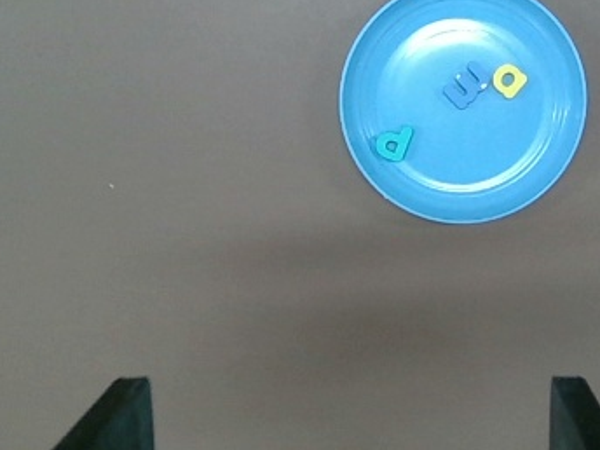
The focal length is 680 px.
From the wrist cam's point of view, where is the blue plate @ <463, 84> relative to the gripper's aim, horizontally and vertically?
Approximately 6.4 centimeters to the right and 7.0 centimeters up.
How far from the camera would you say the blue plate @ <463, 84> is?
That's 55.4 centimeters.
